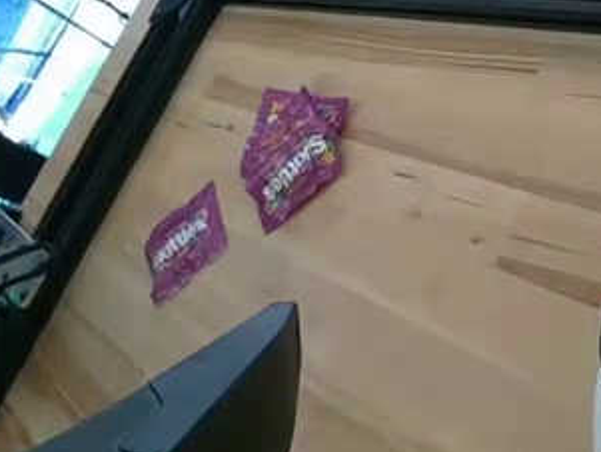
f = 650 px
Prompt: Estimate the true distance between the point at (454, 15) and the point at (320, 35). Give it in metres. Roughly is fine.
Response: Around 0.13 m.

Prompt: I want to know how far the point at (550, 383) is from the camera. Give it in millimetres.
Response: 279 mm or so.

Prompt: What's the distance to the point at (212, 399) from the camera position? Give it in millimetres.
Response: 73 mm or so.

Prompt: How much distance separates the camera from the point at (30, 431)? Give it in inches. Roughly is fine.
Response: About 22 in from the camera.

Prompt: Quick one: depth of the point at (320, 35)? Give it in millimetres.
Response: 505 mm, roughly.

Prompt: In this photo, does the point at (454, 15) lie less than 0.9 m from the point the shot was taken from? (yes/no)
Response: Yes

